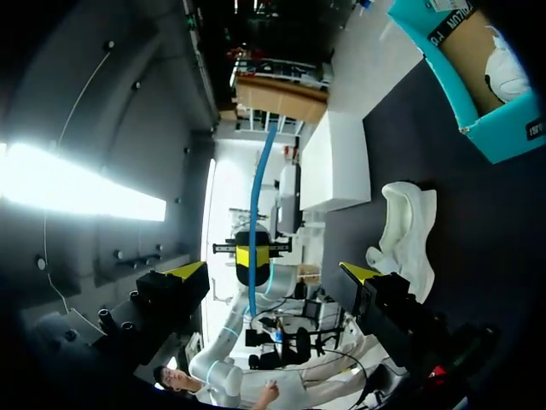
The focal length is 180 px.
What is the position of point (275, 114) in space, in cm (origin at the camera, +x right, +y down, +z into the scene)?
(1.7, -238.6, 459.5)

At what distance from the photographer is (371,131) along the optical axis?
1.667ft

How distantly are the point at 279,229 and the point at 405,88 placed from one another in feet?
7.81

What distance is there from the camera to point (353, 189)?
1.662 ft

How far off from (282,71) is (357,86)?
62.41 inches

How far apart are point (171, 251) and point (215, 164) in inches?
109.11

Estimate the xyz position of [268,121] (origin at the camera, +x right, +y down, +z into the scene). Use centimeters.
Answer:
(-16.8, -214.7, 454.9)

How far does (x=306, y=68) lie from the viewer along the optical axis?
108.34 inches

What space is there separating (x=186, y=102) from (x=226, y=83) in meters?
1.30

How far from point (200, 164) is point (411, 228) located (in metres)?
5.37

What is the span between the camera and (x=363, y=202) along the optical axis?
53.4cm

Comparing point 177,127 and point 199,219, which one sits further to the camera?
point 199,219

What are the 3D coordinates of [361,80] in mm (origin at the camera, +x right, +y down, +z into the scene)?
(1095, -1522, 1715)

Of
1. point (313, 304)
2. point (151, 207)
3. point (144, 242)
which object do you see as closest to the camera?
point (313, 304)

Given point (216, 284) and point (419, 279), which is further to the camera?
point (216, 284)

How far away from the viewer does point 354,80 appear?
188.0 cm

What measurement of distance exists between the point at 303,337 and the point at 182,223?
431.9 centimetres

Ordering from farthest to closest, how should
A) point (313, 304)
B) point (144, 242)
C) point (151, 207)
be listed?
1. point (144, 242)
2. point (151, 207)
3. point (313, 304)

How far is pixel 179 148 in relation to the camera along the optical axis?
4262 mm

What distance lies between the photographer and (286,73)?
276.0cm

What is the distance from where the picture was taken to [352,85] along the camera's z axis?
194.9cm

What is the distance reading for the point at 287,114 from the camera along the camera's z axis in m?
3.54

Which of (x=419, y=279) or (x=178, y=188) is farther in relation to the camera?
(x=178, y=188)
